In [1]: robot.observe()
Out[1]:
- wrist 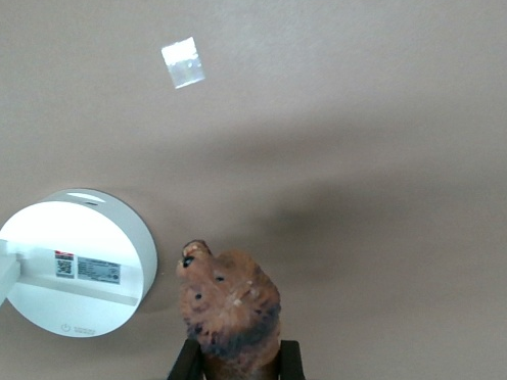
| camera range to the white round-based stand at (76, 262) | 31.0 cm |
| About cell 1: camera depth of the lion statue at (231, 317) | 12.7 cm |
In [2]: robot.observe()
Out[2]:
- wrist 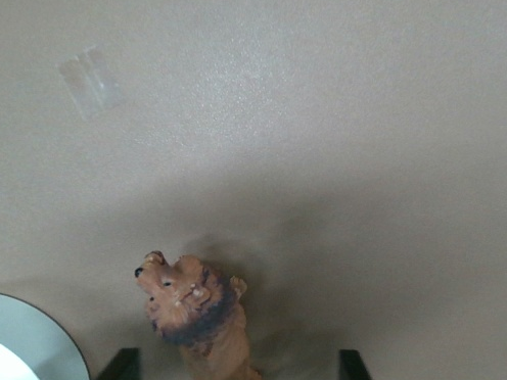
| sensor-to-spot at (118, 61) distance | 19.9 cm |
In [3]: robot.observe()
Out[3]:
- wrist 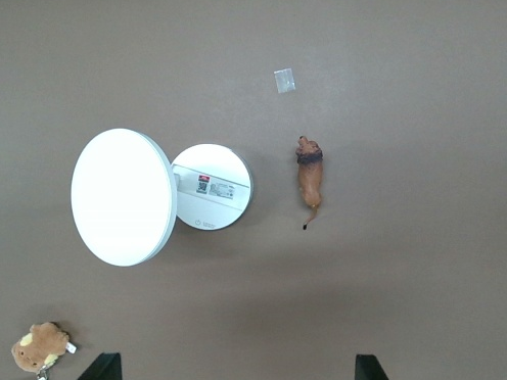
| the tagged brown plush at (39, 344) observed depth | 58.5 cm |
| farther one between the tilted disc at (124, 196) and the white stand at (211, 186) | The white stand |
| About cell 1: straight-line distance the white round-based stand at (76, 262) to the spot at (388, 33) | 29.0 cm |
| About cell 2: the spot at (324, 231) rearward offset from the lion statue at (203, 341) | 6.2 cm |
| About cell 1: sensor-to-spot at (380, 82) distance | 29.1 cm |
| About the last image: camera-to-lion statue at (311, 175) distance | 50.7 cm |
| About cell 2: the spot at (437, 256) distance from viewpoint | 21.2 cm |
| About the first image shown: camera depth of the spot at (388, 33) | 28.2 cm |
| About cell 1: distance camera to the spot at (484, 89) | 28.7 cm |
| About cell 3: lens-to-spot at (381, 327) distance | 56.6 cm |
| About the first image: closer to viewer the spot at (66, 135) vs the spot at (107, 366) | The spot at (66, 135) |
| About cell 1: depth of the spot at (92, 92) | 30.4 cm |
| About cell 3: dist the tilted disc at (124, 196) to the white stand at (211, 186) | 21.8 cm |
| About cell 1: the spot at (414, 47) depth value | 28.3 cm |
